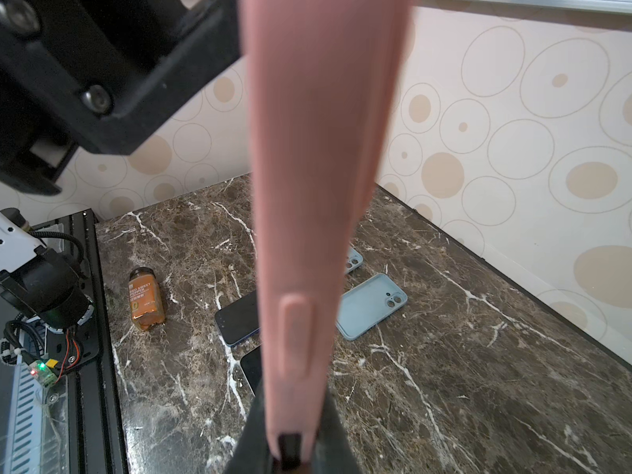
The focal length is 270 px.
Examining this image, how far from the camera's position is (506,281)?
593mm

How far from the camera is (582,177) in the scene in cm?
47.7

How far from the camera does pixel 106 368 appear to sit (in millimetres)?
392

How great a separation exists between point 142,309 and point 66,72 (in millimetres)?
450

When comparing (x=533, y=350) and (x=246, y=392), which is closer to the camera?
(x=246, y=392)

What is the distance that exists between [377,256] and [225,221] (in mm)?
369

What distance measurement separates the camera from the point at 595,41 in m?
0.411

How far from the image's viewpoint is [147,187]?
689mm

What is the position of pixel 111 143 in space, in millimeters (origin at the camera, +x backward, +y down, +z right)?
(-79, -28, -66)

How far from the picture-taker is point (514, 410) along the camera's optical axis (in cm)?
41.8

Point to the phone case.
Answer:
(308, 205)

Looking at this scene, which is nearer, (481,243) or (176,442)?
(176,442)

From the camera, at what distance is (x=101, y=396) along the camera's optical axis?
0.368 m

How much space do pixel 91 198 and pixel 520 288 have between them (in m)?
1.005

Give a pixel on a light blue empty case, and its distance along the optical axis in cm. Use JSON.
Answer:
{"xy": [371, 305], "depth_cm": 51.4}

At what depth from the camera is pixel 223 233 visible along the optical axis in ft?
2.004

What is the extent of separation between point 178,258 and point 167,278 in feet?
0.169

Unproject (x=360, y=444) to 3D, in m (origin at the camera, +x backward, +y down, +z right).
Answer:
(-0.367, 0.262, 0.058)

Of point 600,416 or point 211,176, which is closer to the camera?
point 600,416
